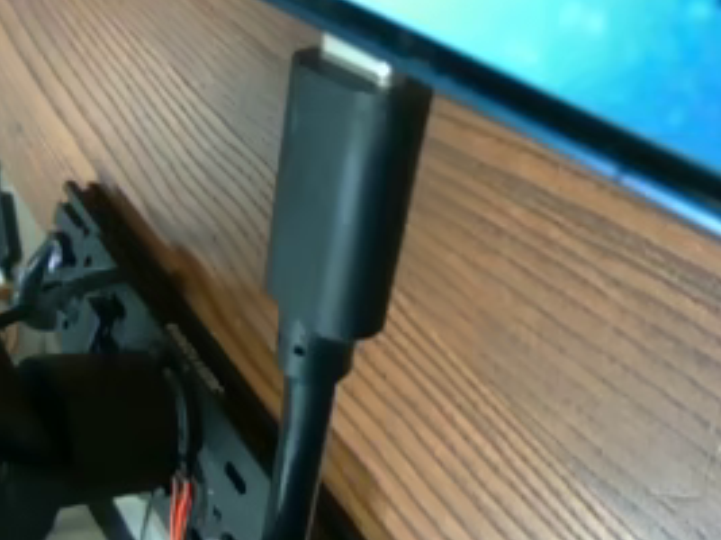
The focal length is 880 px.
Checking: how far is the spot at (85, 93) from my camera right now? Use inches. About 19.3 inches.
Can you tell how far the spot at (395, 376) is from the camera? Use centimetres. Depth: 32.7 centimetres.
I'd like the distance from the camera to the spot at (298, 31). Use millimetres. 366 millimetres.
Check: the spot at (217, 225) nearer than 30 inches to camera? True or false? True
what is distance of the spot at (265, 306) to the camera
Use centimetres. It's roughly 37.8 centimetres from the lens.
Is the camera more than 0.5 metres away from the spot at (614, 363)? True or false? False
